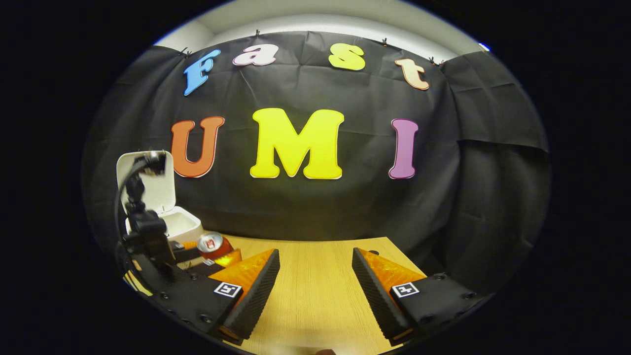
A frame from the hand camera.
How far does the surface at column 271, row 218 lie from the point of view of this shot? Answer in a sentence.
Measured from the camera, the surface at column 271, row 218 is 0.615 meters away.
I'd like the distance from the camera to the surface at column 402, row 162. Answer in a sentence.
The surface at column 402, row 162 has a depth from the camera of 0.627 meters.
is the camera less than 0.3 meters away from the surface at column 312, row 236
no
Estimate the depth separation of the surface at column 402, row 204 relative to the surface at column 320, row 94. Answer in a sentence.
The extra depth of the surface at column 402, row 204 over the surface at column 320, row 94 is 0.127 meters.
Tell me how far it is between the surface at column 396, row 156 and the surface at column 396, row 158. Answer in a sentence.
The actual distance between the surface at column 396, row 156 and the surface at column 396, row 158 is close to 0.012 meters.
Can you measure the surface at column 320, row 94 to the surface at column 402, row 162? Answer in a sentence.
The segment joining the surface at column 320, row 94 and the surface at column 402, row 162 has a length of 0.479 meters.
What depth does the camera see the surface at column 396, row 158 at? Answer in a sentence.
The surface at column 396, row 158 is at a depth of 0.621 meters.
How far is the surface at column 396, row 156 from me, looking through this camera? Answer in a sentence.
The camera is separated from the surface at column 396, row 156 by 0.619 meters.
